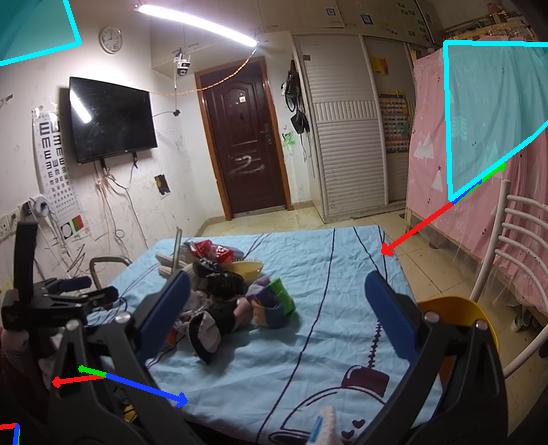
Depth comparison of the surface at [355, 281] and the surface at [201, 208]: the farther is the surface at [201, 208].
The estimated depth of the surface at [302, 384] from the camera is 6.0 in.
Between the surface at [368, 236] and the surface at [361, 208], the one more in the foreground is the surface at [368, 236].
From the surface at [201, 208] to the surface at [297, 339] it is 108.2 in.
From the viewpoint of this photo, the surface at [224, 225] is 104.0 in away.
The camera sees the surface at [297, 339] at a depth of 8.2 in.
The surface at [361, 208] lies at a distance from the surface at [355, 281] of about 80.3 in.
